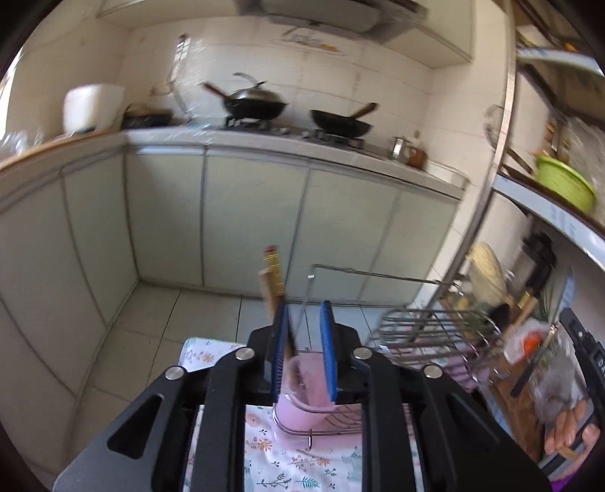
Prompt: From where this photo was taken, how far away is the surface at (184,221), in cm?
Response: approx. 87.5 cm

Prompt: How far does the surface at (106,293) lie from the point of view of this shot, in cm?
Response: approx. 69.3 cm

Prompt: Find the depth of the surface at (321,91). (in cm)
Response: approx. 113.1 cm

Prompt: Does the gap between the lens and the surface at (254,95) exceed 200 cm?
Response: no

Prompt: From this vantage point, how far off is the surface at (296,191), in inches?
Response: approx. 34.3 in

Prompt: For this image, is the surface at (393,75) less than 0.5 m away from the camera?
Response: no

